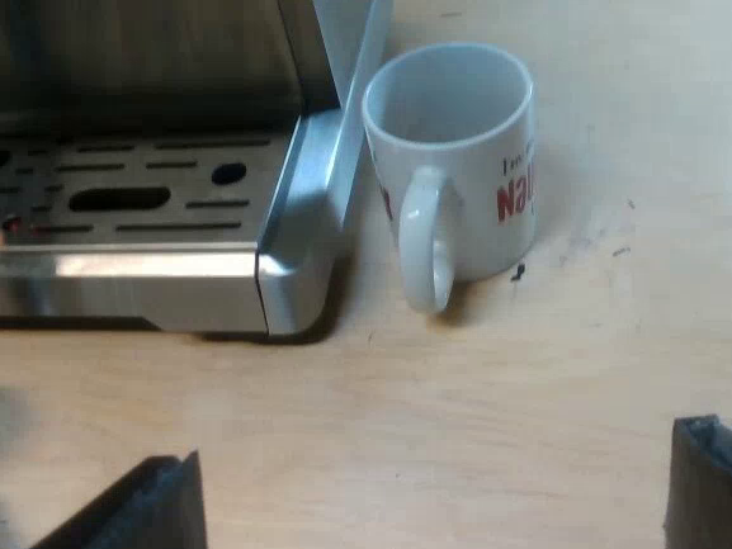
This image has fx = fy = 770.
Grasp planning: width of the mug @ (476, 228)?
3.0 inches
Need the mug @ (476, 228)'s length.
4.8 inches
